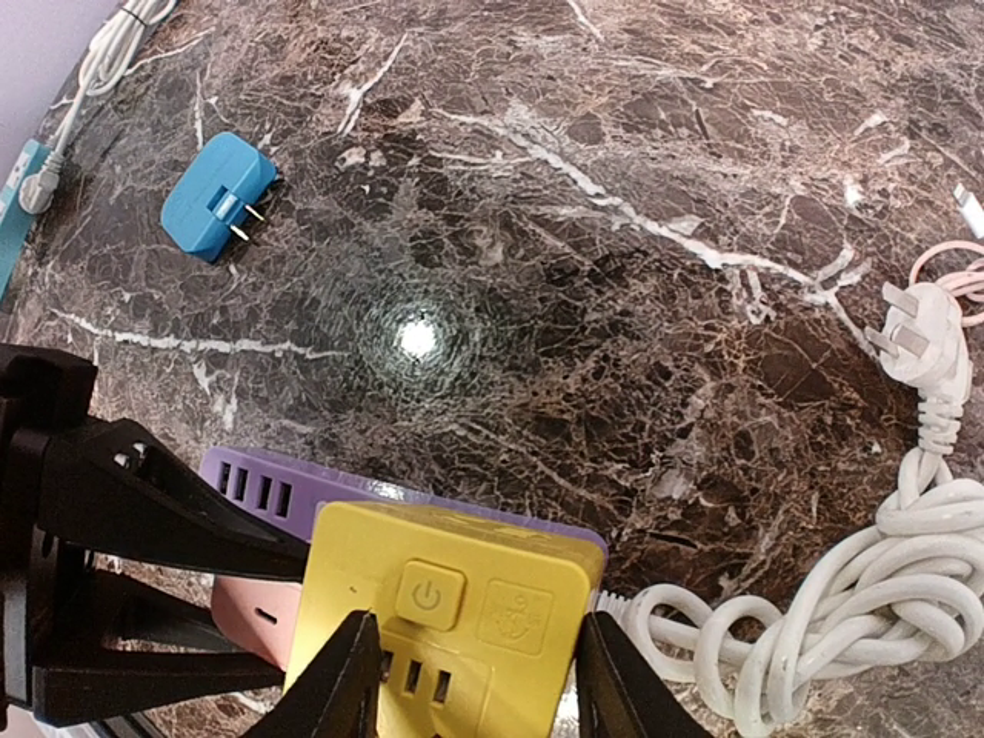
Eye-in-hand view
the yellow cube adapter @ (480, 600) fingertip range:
0.009m
